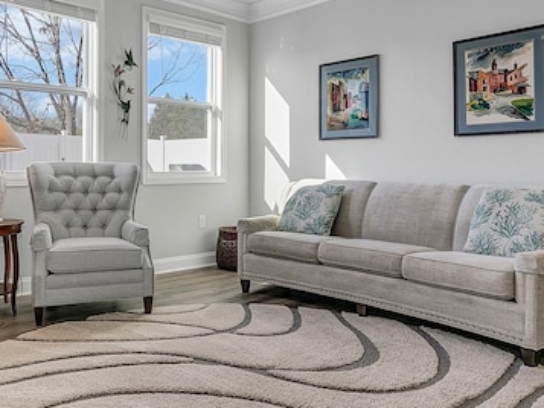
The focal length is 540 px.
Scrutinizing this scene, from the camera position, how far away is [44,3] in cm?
401

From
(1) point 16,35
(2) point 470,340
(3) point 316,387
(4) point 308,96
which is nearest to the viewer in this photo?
(3) point 316,387

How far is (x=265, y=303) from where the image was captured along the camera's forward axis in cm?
396

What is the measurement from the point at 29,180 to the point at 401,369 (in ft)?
8.59

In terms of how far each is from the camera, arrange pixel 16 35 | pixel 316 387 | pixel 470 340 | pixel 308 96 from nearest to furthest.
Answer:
pixel 316 387 < pixel 470 340 < pixel 16 35 < pixel 308 96

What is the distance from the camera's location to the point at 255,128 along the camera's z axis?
567cm

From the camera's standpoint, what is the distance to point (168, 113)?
505 centimetres

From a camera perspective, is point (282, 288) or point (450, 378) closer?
point (450, 378)

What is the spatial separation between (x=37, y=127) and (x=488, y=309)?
11.0 feet

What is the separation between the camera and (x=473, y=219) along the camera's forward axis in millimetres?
3650

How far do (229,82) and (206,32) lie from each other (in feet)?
1.82

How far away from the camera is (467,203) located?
3.86m

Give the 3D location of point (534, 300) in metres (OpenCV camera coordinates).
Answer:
(1.27, 0.47, 2.89)

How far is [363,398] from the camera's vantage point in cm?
237

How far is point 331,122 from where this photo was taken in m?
4.94

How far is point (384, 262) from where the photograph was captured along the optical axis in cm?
349

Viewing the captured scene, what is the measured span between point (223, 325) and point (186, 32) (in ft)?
9.83

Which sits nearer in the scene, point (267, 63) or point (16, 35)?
point (16, 35)

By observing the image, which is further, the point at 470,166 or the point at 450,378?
the point at 470,166

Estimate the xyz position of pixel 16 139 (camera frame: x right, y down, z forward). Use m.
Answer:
(-1.68, -0.42, 3.39)

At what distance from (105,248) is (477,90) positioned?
2.81 m

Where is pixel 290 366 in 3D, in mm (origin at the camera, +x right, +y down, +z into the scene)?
(78, 775, 2700)

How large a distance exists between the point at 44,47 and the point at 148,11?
3.40 ft
